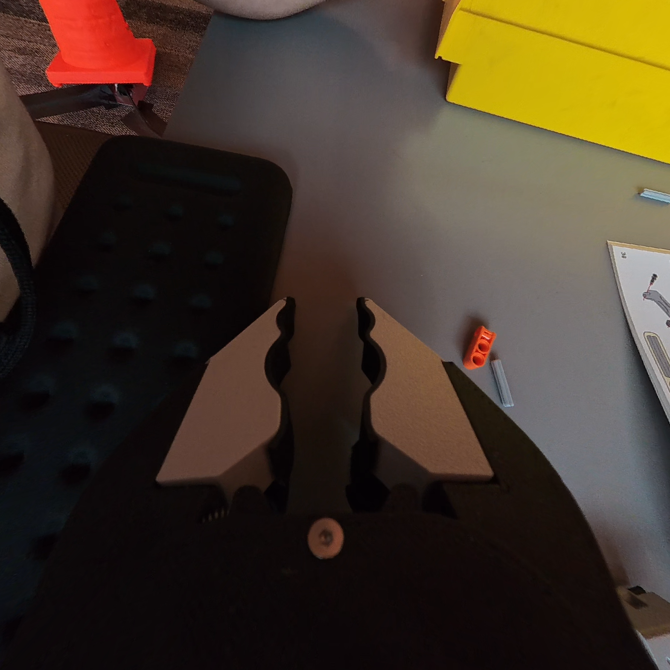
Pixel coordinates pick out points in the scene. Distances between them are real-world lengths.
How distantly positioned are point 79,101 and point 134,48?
247 mm

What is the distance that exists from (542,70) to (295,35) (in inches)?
6.53

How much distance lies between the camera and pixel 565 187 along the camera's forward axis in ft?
0.665

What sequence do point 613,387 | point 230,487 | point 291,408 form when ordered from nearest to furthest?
point 230,487 → point 291,408 → point 613,387

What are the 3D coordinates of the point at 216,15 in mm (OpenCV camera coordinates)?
(-84, -226, 208)

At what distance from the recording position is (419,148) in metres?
0.197

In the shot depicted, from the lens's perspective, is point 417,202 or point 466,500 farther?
point 417,202

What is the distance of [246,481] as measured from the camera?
0.068 meters

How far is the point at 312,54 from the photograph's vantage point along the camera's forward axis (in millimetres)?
209

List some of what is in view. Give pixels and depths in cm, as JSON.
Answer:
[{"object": "small orange brick", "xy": [480, 346], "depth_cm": 15.8}, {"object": "orange cone", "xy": [94, 32], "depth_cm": 85.9}, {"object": "pale grey axle", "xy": [502, 382], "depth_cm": 15.4}, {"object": "yellow bin", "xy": [576, 64], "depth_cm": 17.2}, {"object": "instruction booklet", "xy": [661, 341], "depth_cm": 17.2}, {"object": "grey table", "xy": [360, 162], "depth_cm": 18.8}]

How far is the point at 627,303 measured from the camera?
180mm

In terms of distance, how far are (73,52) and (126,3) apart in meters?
0.518

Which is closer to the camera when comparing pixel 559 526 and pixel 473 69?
pixel 559 526

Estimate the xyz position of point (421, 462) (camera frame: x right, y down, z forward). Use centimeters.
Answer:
(1.9, 2.8, 6.7)

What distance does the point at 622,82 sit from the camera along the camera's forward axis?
17.6 cm

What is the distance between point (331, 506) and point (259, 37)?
0.297 metres

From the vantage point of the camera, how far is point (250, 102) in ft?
0.622

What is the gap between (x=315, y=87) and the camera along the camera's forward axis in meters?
0.201
